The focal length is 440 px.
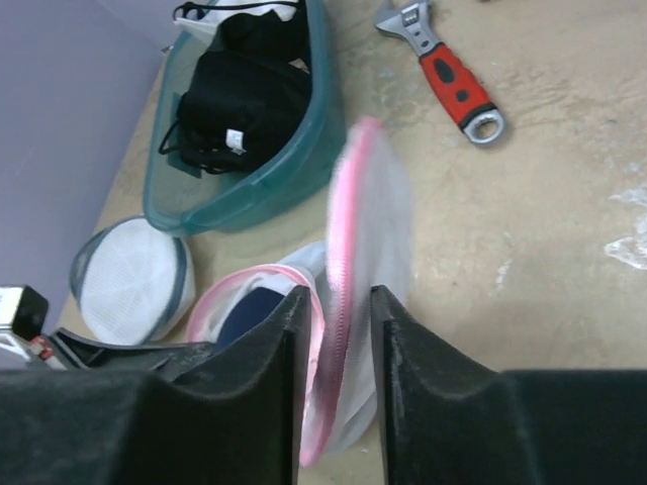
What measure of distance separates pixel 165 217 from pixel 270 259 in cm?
11.3

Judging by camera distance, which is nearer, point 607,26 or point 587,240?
point 587,240

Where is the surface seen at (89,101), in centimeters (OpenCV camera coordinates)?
(-41.6, -25.1, 80.1)

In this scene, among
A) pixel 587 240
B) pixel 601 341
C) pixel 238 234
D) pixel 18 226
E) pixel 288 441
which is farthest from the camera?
pixel 18 226

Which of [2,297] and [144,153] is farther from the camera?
[144,153]

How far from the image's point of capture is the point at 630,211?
0.271 m

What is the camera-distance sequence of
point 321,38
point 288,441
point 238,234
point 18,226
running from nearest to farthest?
point 288,441 → point 321,38 → point 238,234 → point 18,226

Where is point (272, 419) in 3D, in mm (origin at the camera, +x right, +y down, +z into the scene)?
(-9, 30, 74)

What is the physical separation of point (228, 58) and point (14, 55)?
1.624ft

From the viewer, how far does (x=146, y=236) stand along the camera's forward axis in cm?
52.8

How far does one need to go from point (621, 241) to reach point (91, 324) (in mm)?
538

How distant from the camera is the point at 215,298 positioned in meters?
0.347

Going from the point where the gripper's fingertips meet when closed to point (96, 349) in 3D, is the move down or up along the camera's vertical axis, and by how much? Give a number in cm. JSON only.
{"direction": "down", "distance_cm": 6.6}

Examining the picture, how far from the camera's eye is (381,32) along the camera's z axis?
485 mm

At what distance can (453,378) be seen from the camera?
0.072 m

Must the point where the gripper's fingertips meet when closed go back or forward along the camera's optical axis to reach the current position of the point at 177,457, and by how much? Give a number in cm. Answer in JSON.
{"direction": "back", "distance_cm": 10.6}

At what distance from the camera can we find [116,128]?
835 millimetres

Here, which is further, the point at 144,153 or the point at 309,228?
the point at 144,153

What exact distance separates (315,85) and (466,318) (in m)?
0.232

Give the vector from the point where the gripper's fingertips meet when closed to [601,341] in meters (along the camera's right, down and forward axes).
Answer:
(0.162, 0.042, 0.105)

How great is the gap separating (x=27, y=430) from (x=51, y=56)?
0.908m

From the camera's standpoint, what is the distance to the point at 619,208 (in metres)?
0.276

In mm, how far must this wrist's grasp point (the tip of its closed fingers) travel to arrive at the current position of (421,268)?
211

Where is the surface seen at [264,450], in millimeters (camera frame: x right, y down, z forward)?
(-9, 32, 68)

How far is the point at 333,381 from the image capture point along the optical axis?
5.43 inches

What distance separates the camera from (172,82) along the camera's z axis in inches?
23.48

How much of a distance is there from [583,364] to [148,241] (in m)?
0.459
